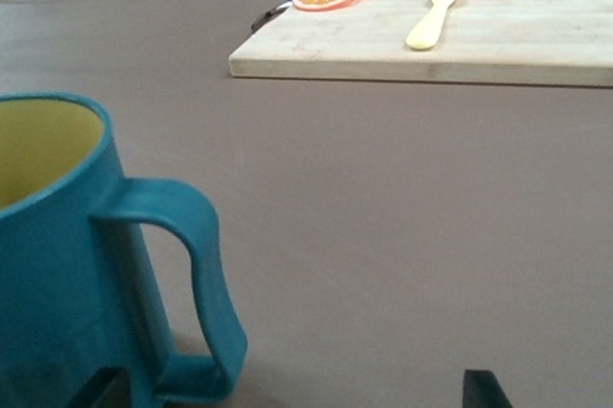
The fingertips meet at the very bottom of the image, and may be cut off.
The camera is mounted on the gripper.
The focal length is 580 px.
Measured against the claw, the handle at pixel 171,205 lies left.
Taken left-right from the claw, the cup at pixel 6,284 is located 6.5 cm to the left.
